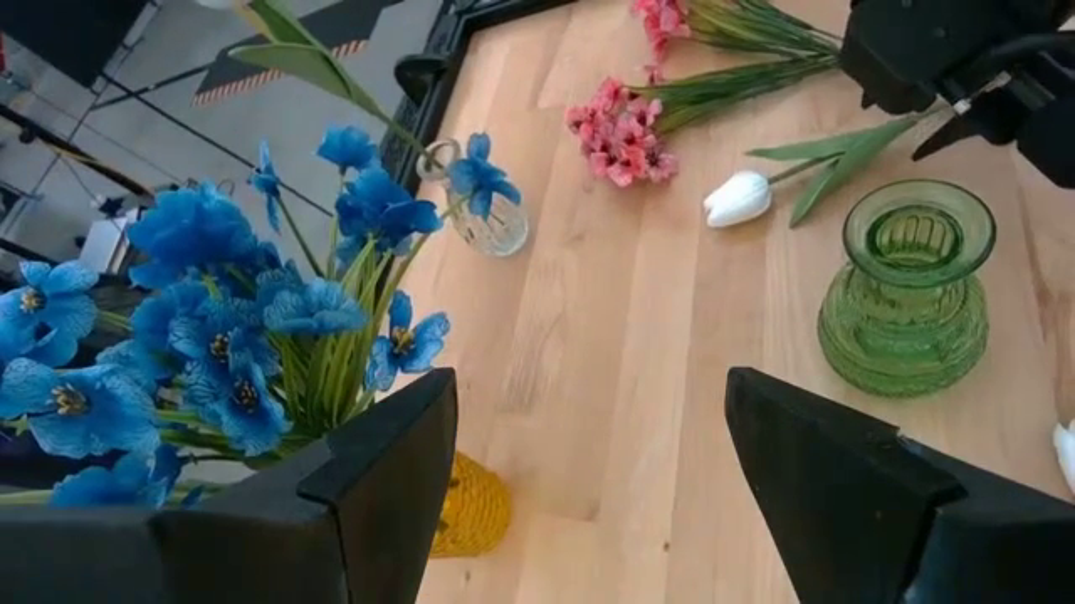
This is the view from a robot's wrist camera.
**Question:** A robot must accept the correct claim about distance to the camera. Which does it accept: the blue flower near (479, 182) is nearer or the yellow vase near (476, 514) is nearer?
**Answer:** The blue flower is nearer

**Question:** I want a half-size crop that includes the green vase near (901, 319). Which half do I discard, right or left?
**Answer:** Left

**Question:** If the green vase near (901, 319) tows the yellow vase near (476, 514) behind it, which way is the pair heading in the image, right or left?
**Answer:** Right

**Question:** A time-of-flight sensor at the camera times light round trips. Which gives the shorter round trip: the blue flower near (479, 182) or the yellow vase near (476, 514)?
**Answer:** The blue flower

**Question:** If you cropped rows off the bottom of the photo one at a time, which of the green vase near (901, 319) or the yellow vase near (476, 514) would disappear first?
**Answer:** The yellow vase

